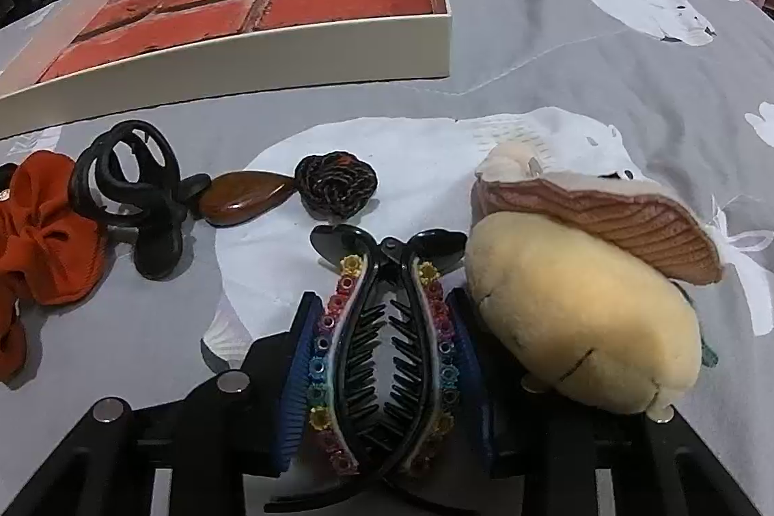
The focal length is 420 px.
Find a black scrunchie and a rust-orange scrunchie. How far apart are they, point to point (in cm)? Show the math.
Black scrunchie: pixel (335, 186), depth ≈ 14.6 cm
Rust-orange scrunchie: pixel (27, 244), depth ≈ 11.3 cm
Difference across the image ≈ 11.4 cm
Depth difference = 14.6 - 11.3 = 3.3 cm
Total distance = √(difference across the image² + depth difference²) = √(11.4² + 3.3²) = 11.9 cm
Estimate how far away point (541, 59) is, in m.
0.20
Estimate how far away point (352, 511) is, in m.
0.09
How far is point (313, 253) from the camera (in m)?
0.14
